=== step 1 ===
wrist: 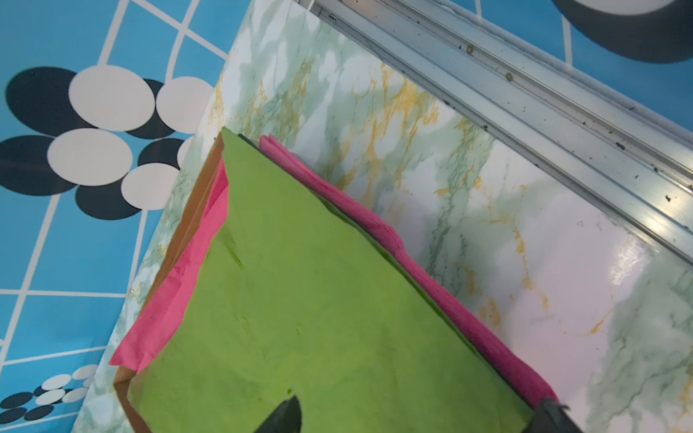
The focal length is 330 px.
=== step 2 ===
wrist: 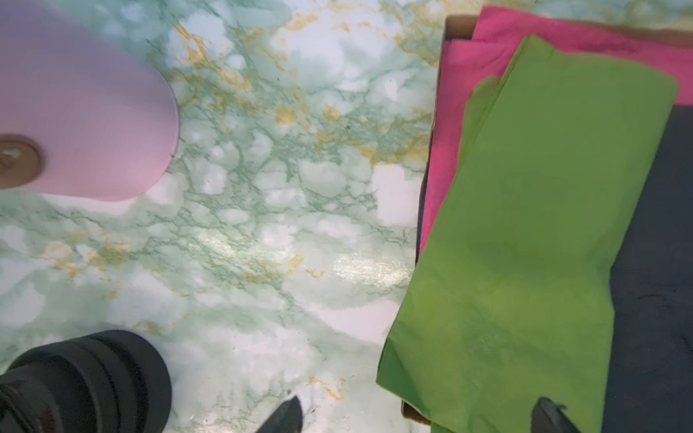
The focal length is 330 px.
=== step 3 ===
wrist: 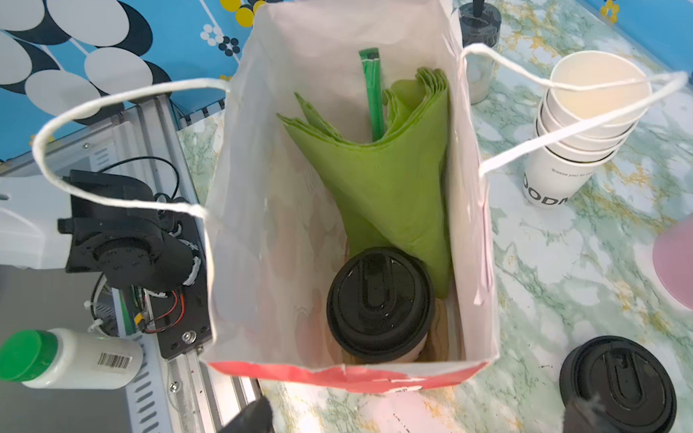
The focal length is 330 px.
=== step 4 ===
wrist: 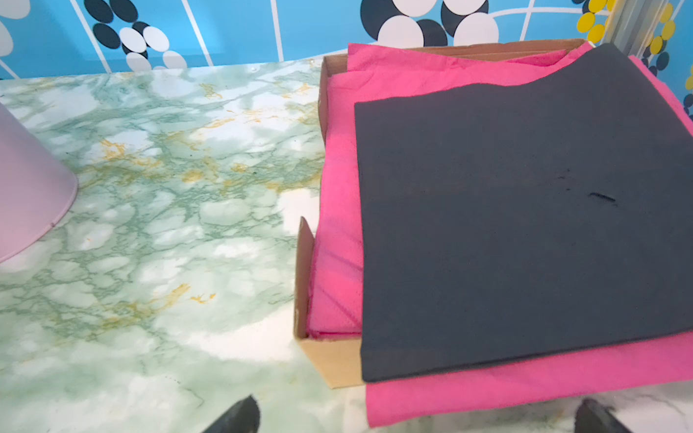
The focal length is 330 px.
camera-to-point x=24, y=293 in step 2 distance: 0.303 meters.
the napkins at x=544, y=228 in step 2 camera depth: 0.154 meters.
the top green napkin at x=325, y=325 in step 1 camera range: 0.161 meters.
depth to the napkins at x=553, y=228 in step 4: 0.130 meters.
